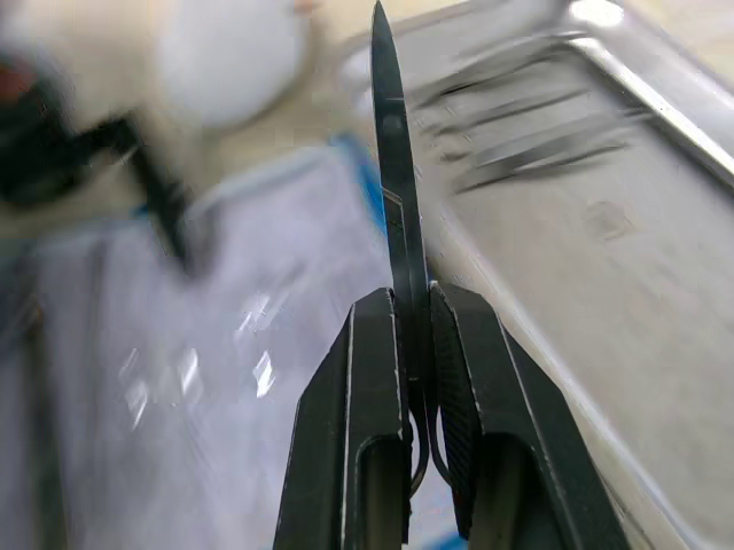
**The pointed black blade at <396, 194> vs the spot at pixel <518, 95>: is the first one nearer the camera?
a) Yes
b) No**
a

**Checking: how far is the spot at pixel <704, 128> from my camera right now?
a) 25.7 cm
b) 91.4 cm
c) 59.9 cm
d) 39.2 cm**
a

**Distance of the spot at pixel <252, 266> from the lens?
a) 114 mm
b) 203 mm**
b

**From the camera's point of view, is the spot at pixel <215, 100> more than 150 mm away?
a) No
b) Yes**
b

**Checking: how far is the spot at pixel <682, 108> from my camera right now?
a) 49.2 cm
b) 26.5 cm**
b

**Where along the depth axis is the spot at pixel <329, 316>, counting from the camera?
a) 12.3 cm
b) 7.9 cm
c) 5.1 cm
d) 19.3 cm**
d

